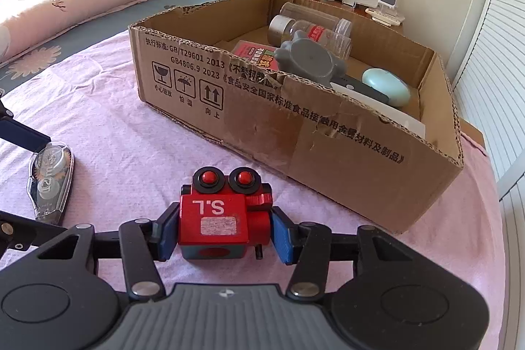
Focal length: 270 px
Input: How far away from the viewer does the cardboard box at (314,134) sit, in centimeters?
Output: 15.1cm.
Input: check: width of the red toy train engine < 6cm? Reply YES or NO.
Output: YES.
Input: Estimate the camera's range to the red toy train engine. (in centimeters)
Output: 12.6cm.
